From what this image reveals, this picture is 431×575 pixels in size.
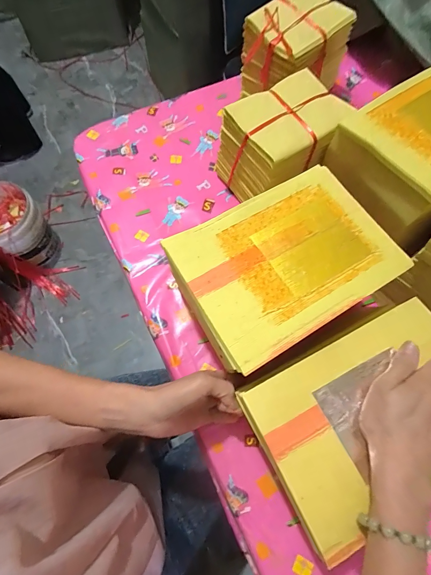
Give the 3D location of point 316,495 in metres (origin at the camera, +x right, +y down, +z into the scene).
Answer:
(0.090, 0.185, 0.281)

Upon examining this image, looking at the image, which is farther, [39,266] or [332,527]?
[39,266]

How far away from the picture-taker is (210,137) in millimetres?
608

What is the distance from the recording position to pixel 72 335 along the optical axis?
123.7 centimetres

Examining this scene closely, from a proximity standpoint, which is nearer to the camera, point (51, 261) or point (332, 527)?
point (332, 527)

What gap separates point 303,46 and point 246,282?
43.0 centimetres

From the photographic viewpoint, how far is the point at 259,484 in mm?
400

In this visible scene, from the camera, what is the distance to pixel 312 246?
0.356 metres

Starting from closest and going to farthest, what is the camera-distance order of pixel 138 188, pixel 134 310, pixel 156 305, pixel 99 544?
pixel 99 544 → pixel 156 305 → pixel 138 188 → pixel 134 310

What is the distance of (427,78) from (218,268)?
0.408 metres

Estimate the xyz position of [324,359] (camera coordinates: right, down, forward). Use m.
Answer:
(0.114, 0.075, 0.330)

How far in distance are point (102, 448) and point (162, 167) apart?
0.469 m

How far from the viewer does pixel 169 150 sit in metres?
0.592

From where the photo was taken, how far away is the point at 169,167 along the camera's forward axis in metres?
0.580

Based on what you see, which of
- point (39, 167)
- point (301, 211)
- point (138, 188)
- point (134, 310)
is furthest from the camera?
point (39, 167)

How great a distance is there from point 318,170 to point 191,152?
285 millimetres

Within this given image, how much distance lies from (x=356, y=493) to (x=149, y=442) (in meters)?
0.424

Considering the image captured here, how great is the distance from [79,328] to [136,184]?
0.854 meters

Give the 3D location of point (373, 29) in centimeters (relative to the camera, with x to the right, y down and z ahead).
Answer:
(32.3, -52.7, 64.4)

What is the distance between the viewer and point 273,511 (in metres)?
0.389

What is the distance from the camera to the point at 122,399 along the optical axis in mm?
328

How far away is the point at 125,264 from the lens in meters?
0.517
